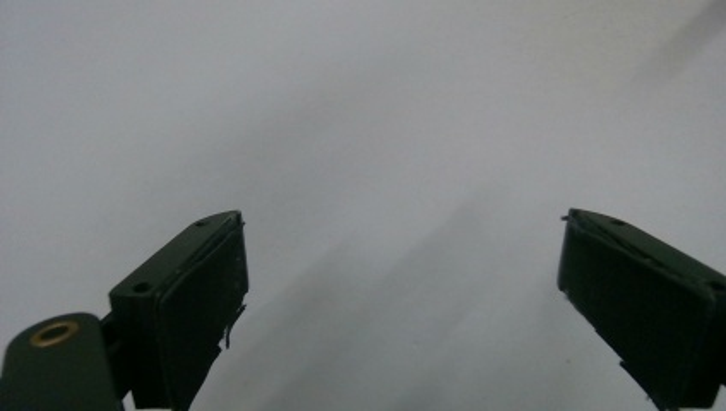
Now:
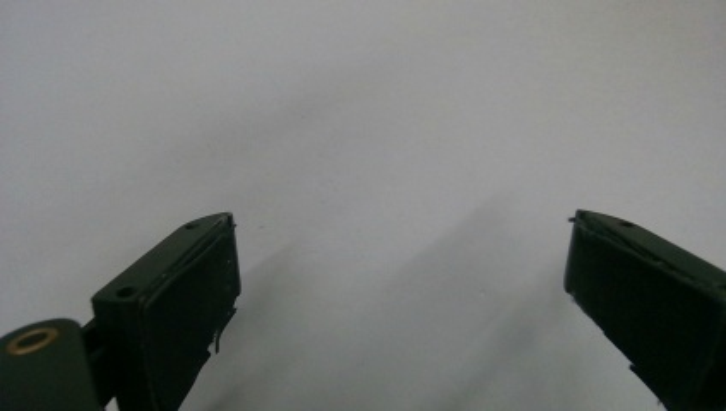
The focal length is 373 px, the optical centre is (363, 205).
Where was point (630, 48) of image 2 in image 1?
[571, 66]
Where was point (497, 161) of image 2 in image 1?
[434, 204]
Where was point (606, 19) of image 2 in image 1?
[547, 37]
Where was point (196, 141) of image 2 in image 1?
[150, 214]
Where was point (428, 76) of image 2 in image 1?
[367, 121]
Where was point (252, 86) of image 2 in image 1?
[200, 152]
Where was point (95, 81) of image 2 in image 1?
[56, 163]
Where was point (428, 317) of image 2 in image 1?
[368, 370]
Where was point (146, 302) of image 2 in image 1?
on the gripper
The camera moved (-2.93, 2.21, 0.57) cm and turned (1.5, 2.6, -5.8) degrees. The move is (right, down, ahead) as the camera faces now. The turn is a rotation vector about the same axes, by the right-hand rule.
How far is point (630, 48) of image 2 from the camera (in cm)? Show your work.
In image 1: (571, 66)
Lens distortion: small
With the camera's turn undone = (571, 66) rotated by (-1.5, -2.6, 5.8) degrees = (560, 100)
Shift in x = 560 − 630 = -70 px
Pixels from centre = 560 − 363 = 197 px
Depth = (focal length × move right − pixels from centre × move ahead) ÷ shift = (373 × (-2.93) − 197 × 0.57) ÷ (-70) = (-1092.89 − 112.29) ÷ (-70) = -1205.18 ÷ (-70) = 17.2 cm
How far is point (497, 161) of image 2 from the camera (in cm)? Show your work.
In image 1: (434, 204)
Lens distortion: small
With the camera's turn undone = (434, 204) rotated by (-1.5, -2.6, 5.8) degrees = (416, 220)
Shift in x = 416 − 497 = -81 px
Pixels from centre = 416 − 363 = 53 px
Depth = (focal length × move right − pixels from centre × move ahead) ÷ shift = (373 × (-2.93) − 53 × 0.57) ÷ (-81) = (-1092.89 − 30.21) ÷ (-81) = -1123.1 ÷ (-81) = 13.9 cm
